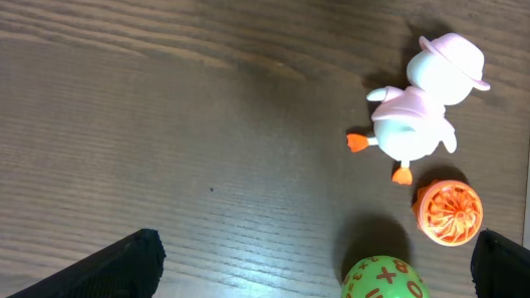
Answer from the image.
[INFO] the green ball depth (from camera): 22.0 cm
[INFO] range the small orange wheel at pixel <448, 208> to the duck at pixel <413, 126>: 7.7 cm
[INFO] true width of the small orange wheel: 5.3 cm
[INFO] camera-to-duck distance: 23.3 cm
